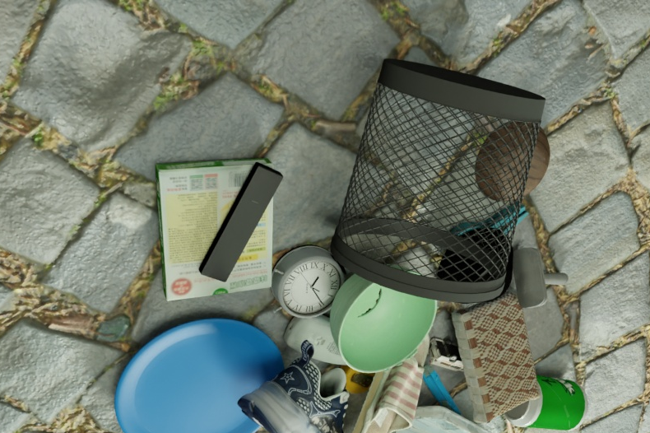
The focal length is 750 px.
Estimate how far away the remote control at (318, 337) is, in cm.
104.9
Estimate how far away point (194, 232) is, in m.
0.887
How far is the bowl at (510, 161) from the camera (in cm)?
104.0
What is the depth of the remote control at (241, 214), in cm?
88.5
